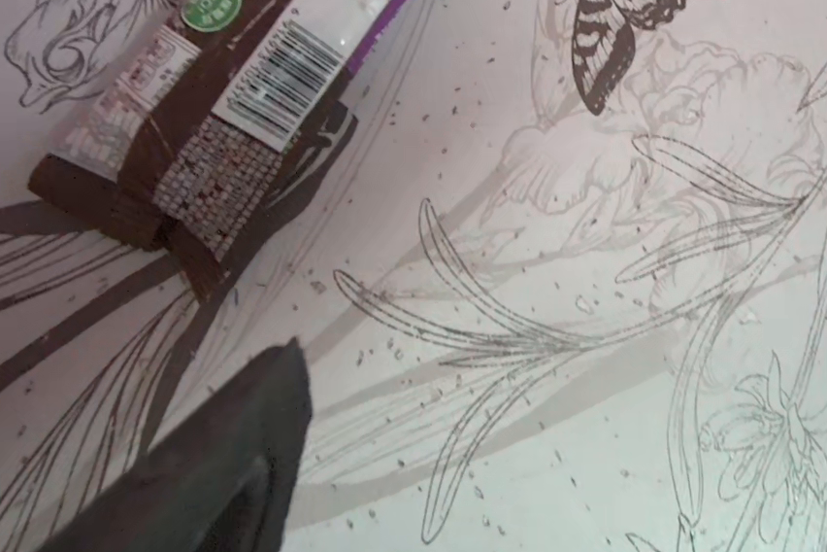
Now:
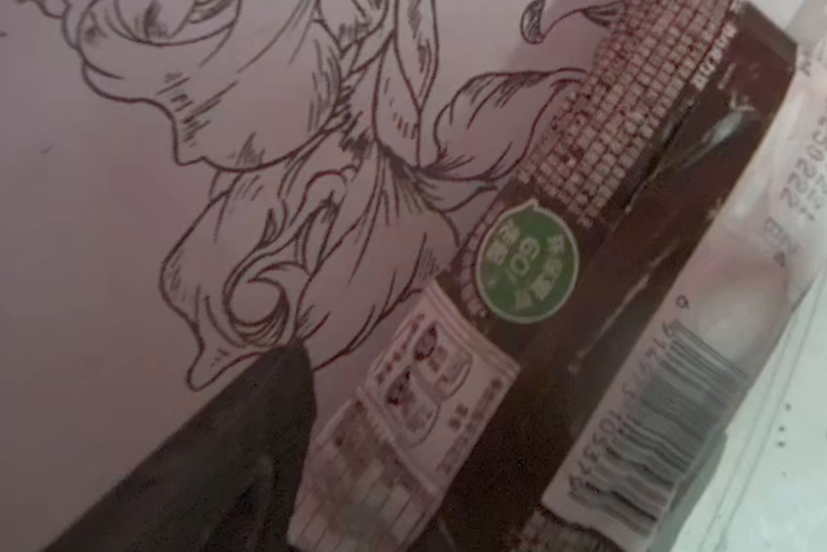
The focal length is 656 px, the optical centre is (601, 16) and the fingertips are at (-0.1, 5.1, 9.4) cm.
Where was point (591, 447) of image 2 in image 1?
[240, 84]
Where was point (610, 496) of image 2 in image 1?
[254, 112]
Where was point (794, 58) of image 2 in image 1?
out of view
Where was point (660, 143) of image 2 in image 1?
out of view
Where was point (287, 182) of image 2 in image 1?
out of view
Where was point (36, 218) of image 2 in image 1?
out of view
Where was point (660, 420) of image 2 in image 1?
[282, 72]
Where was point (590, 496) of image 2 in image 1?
[241, 110]
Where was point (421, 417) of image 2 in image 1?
[146, 77]
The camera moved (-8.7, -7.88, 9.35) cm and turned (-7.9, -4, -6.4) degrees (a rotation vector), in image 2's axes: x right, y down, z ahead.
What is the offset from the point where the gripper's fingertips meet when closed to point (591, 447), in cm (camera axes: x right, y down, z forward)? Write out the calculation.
Match in image 1: (240, 84)
Lens distortion: small
Corrected for the turn = (240, 84) rotated by (7.9, 4, 6.4) degrees = (298, -44)
Shift in y = -44 − 447 = -491 px
Pixels from centre = -44 − 16 = -60 px
Depth = (focal length × move down − pixels from centre × move ahead) / shift = (656 × (-7.88) − (-60) × 9.35) / (-491) = (-5169.28 − (-561)) / (-491) = -4608.28 / (-491) = 9.4 cm
Right of the camera ≈ -0.1 cm
Down from the camera ≈ 5.8 cm
Offset = (right, down, depth) − fingertips = (-0.1, 5.8, 9.4) − (-0.1, 5.1, 9.4) = (0.0, 0.7, 0.0) cm
Between the fingers? yes
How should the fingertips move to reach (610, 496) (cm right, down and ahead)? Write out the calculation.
Match in image 1: (254, 112)
Lens distortion: small
Corrected for the turn = (254, 112) rotated by (7.9, 4, 6.4) degrees = (309, -16)
Shift in y = -16 − 496 = -512 px
Pixels from centre = -16 − 16 = -32 px
Depth = (focal length × move down − pixels from centre × move ahead) / shift = (656 × (-7.88) − (-32) × 9.35) / (-512) = (-5169.28 − (-299.2)) / (-512) = -4870.08 / (-512) = 9.5 cm
Right of the camera ≈ 0.1 cm
Down from the camera ≈ 6.5 cm
Offset = (right, down, depth) − fingertips = (0.1, 6.5, 9.5) − (-0.1, 5.1, 9.4) = (0.2, 1.4, 0.1) cm
Between the fingers? maybe
